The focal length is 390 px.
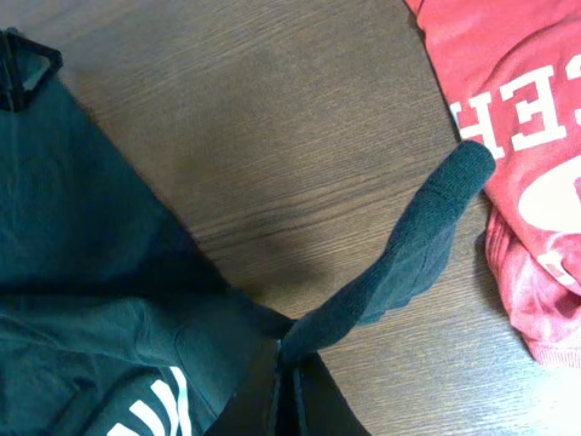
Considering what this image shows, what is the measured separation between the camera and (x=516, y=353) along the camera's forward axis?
11.15 inches

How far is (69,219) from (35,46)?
0.165 meters

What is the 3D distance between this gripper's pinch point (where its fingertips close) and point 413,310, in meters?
0.232

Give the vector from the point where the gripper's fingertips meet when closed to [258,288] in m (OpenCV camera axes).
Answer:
(-0.026, 0.026, 0.240)

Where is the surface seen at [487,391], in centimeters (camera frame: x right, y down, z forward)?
(14.3, 12.6, 28.5)

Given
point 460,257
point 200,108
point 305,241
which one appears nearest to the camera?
point 460,257

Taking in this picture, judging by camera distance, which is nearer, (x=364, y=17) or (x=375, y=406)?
(x=375, y=406)

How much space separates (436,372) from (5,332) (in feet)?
1.329

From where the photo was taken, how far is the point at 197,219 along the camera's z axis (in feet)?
1.165

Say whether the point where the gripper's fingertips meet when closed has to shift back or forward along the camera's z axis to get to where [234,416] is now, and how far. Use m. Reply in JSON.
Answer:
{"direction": "back", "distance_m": 0.036}

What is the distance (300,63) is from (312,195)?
12.0 cm

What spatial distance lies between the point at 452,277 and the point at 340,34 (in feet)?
0.737

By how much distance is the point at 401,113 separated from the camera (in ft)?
1.056

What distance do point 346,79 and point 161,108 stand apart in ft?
0.586

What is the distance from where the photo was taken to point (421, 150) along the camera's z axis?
0.315m

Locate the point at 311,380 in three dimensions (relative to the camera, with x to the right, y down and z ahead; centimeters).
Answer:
(0.4, 2.9, 7.1)

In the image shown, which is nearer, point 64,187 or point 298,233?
point 298,233

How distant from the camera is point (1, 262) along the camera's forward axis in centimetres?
40.4

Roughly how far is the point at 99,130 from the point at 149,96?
63mm

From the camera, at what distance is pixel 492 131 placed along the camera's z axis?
0.292 metres

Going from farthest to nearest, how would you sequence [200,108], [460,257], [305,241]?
[200,108] > [305,241] > [460,257]

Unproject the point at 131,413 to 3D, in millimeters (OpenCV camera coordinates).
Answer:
(-142, 174, 346)

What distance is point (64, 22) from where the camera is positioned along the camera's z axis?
0.419m

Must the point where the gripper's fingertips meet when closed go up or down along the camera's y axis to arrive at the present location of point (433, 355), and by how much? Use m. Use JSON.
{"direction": "down", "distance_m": 0.069}

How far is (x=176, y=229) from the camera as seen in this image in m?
0.359

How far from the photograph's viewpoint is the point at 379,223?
316 mm
